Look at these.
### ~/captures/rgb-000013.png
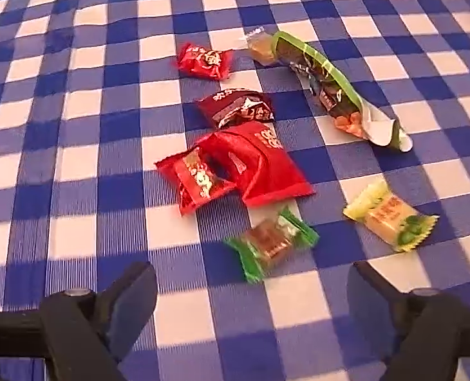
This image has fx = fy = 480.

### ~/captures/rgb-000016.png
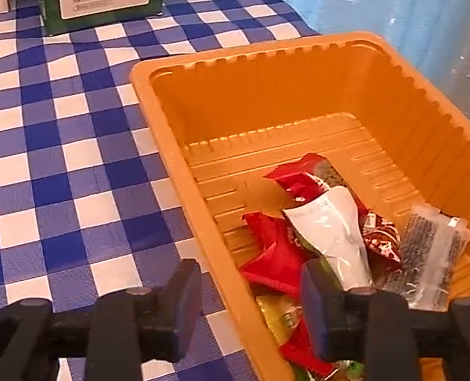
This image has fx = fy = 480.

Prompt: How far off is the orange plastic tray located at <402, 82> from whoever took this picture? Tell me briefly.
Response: About 354 millimeters.

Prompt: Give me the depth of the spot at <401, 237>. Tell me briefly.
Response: Maybe 303 millimeters.

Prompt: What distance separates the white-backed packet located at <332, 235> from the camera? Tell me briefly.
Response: That's 271 millimeters.

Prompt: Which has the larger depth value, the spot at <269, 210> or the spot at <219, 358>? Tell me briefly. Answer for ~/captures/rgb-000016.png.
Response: That would be the spot at <269, 210>.

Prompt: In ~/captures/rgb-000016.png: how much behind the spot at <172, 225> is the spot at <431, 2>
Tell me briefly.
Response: It's 560 millimeters farther away.

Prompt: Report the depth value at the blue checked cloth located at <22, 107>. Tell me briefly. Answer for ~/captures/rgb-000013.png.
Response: 321 millimeters from the camera.

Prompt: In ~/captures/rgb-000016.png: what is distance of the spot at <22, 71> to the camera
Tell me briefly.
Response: Looks like 400 millimeters.

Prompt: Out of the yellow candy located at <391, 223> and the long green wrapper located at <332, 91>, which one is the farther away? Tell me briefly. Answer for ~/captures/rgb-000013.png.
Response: The long green wrapper is further.

